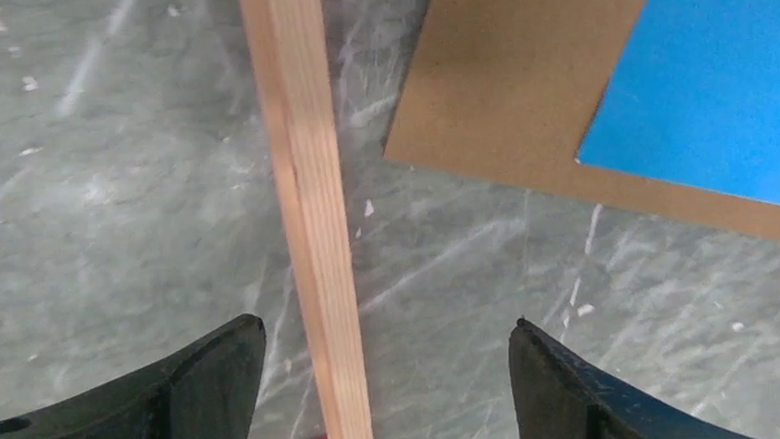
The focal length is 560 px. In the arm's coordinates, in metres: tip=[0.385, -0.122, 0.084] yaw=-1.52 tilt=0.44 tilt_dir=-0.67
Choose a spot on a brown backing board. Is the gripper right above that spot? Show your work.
Brown backing board: at (536, 8)
Going straight down, the gripper lands at: (344, 230)
Offset right in the picture ≈ 0.068 m
Offset up in the picture ≈ 0.068 m
Picture right, in the arm's axes = (cos(yaw), sin(yaw)) = (cos(-1.52), sin(-1.52)) = (0.051, -0.999)
Picture up, in the arm's axes = (-sin(yaw), cos(yaw)) = (0.999, 0.051)
Move = offset right × picture right + offset up × picture up = 0.068 × (0.051, -0.999) + 0.068 × (0.999, 0.051) = (0.071, -0.064) m
New position = tip + move = (0.385, -0.122) + (0.071, -0.064) = (0.456, -0.186) m
Length of the move = √(0.071² + (-0.064)²) = 0.096 m
Lined up (within 0.02 m)? 0.096 ≥ 0.02, so no
